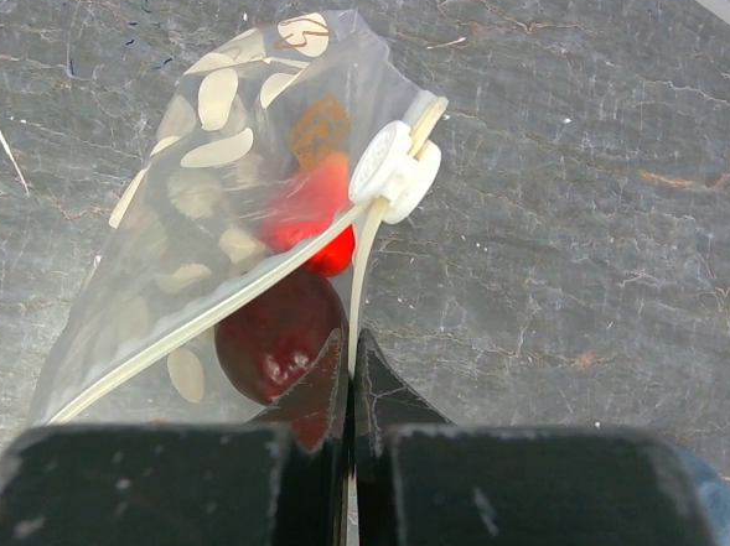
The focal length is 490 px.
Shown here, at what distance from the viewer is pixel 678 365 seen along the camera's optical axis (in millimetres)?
422

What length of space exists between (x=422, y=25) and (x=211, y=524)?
0.414 metres

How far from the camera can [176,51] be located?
34.4cm

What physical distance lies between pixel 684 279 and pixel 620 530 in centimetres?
47.6

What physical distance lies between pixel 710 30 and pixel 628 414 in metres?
0.349

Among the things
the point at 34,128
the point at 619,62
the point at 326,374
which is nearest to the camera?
the point at 326,374

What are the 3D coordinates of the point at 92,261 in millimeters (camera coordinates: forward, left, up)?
(329, 188, 8)

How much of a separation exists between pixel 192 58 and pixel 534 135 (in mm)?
272

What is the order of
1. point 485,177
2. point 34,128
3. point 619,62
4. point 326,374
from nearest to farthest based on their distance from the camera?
point 326,374, point 34,128, point 485,177, point 619,62

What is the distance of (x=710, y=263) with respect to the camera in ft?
1.414

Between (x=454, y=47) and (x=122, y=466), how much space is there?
0.413 meters

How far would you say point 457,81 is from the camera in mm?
387

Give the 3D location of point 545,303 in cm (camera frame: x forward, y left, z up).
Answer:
(39.8, -14.8, -2.5)

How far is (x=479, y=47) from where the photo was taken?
39.1cm

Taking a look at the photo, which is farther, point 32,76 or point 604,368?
point 604,368

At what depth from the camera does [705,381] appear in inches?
16.83

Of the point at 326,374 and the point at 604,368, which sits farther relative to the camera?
the point at 604,368

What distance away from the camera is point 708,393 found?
1.402ft

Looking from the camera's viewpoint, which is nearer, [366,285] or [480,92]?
[366,285]

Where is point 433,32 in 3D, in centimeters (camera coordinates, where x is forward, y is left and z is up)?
(38.3, -5.4, 19.0)

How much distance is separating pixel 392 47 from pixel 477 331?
23.2cm

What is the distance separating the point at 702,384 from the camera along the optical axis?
1.399 feet

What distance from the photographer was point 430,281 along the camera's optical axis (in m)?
0.378
